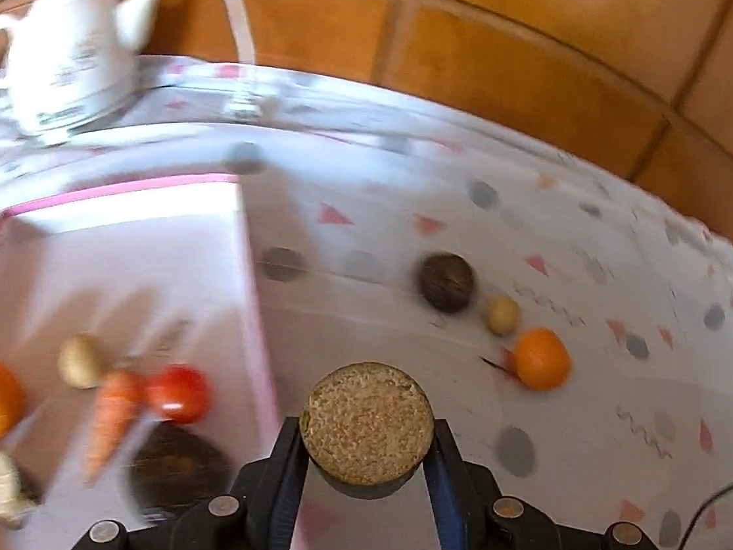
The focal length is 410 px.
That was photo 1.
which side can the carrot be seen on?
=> left
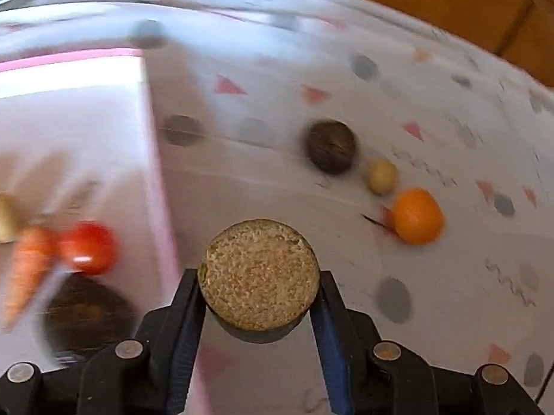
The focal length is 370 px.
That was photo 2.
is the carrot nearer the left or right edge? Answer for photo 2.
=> left
